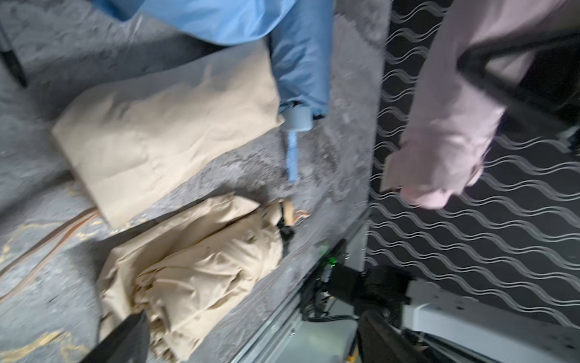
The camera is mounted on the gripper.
**The surface at (x=346, y=318) is further than the surface at (x=41, y=122) by how much?
A) 41.0cm B) 82.0cm C) 164.0cm D) 20.5cm**
A) 41.0cm

**Please estimate how far the surface at (x=127, y=288) lies from the surface at (x=41, y=122).
A) 3.8cm B) 6.3cm C) 10.5cm**
C) 10.5cm

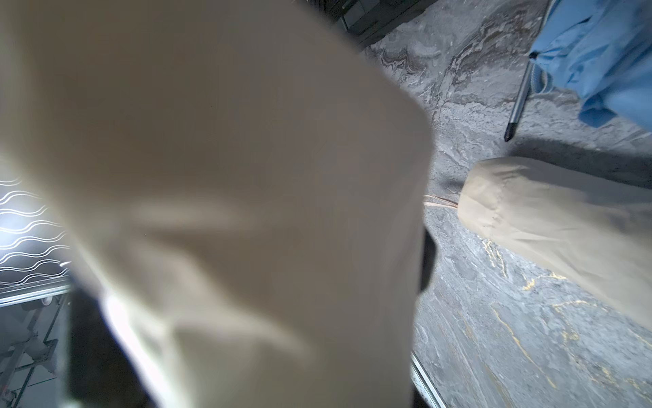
**Please estimate how far the surface at (x=561, y=320) lies from the surface at (x=567, y=365).
A) 6.0cm B) 3.4cm**
B) 3.4cm

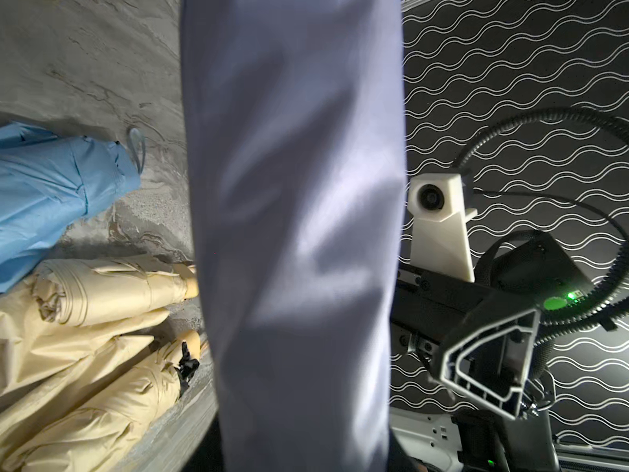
**Please estimate how far the surface at (x=39, y=426) lies from the surface at (x=600, y=310).
A) 45.7cm B) 22.3cm**
A) 45.7cm

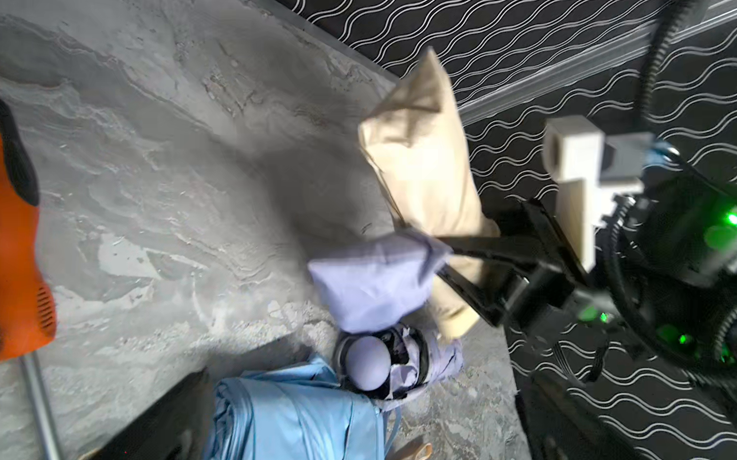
**Please estimate how far the surface at (x=65, y=67) lies from the surface at (x=298, y=98).
A) 3.1cm B) 5.6cm C) 10.1cm D) 18.2cm**
D) 18.2cm

